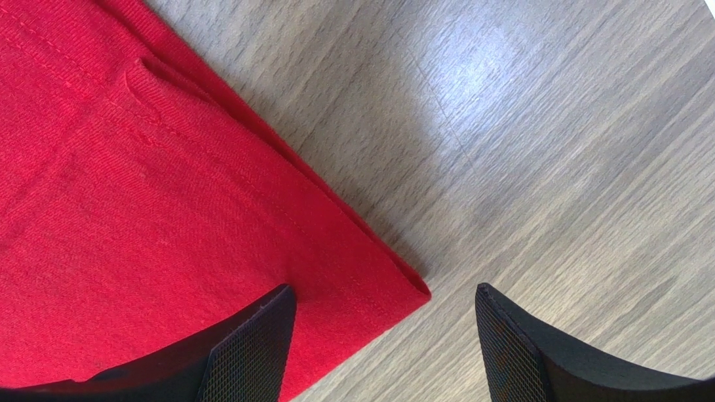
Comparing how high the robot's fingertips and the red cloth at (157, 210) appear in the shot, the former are lower.
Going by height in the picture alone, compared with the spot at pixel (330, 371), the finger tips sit higher.
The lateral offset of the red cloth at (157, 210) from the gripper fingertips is 0.07 metres left.
